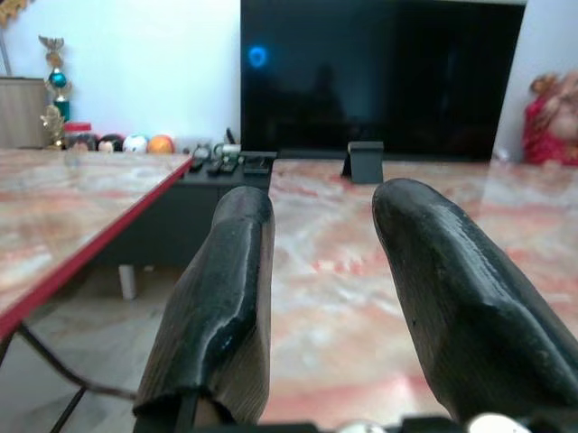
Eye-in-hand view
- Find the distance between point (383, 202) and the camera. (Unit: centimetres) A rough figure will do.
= 9
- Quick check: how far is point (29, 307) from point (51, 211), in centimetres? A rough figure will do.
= 24
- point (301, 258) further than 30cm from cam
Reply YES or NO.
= YES
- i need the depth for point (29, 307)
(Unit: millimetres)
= 345
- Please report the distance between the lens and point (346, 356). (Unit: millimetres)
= 262
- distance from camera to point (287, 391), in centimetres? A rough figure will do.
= 23
